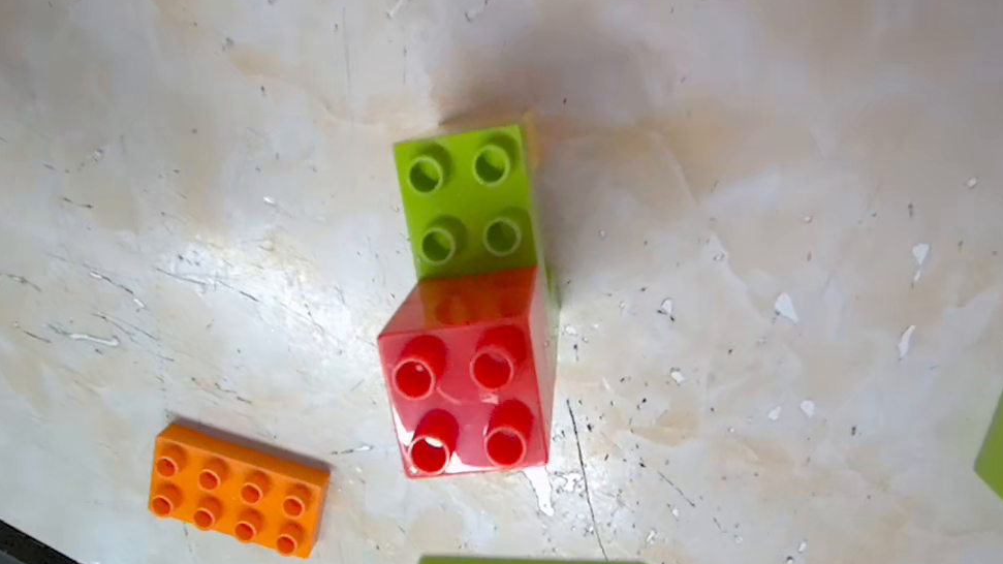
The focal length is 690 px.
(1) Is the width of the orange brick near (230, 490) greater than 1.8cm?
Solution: Yes.
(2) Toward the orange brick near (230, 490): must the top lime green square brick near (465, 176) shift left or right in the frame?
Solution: Left.
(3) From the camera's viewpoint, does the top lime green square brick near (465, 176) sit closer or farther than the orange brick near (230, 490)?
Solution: Closer.
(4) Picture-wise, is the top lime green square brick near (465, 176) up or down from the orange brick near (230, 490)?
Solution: Up.
